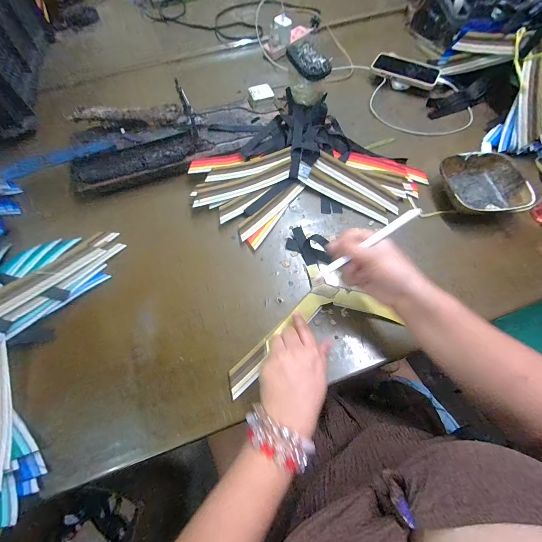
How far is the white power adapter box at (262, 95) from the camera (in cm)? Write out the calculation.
Opposite edges: (248, 101), (272, 90)
Actual size across the line of sight ≈ 5.8 cm
Size in the image = √((272 − 248)² + (101 − 90)²) = 26 px
Focal length ≈ 260 px
Depth = focal length × actual size ÷ size in the image = 260 × 5.8 ÷ 26 = 58.0 cm
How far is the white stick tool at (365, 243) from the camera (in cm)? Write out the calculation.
Opposite edges: (321, 273), (420, 208)
Actual size across the line of sight ≈ 13.4 cm
Size in the image = √((420 − 321)² + (273 − 208)²) = 118 px
Depth = focal length × actual size ÷ size in the image = 260 × 13.4 ÷ 118 = 29.5 cm
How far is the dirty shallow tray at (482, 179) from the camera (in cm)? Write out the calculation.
Opposite edges: (443, 187), (530, 184)
Actual size across the line of sight ≈ 15.3 cm
Size in the image = √((530 − 443)² + (187 − 184)²) = 87 px
Depth = focal length × actual size ÷ size in the image = 260 × 15.3 ÷ 87 = 45.7 cm
